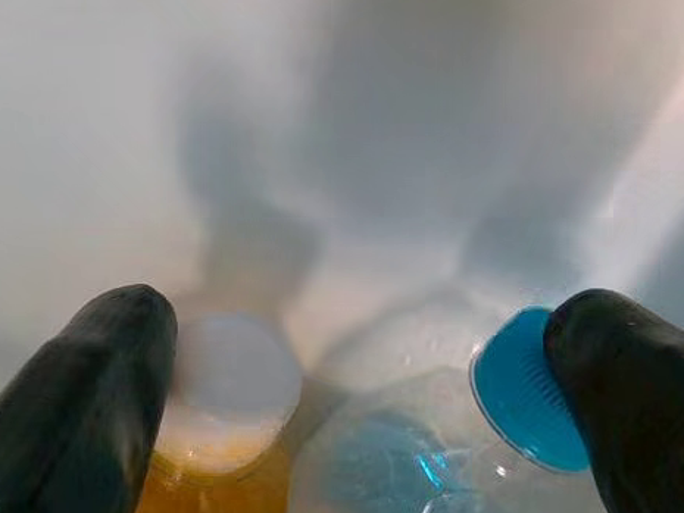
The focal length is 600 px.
From where this photo was taken, how far away is the blue cap at x=522, y=384?

It's 0.099 m away.

In this picture, how far from the camera is the point at x=665, y=340?

It's about 0.078 m away.

What's the camera's distance to the point at x=236, y=382?

Approximately 0.104 m.

Which one is closer to the lens, the point at x=587, y=432 or the point at x=311, y=282, in this image?

It's the point at x=587, y=432.

Camera-to-point at x=53, y=410 range?

It's 0.063 m away.

Guess how far the point at x=90, y=382 is from the lens.

The point at x=90, y=382 sits about 0.068 m away.

The point at x=612, y=407: more than 0.06 m from the lens or not? Write 1 for yes and 0 for no.

1

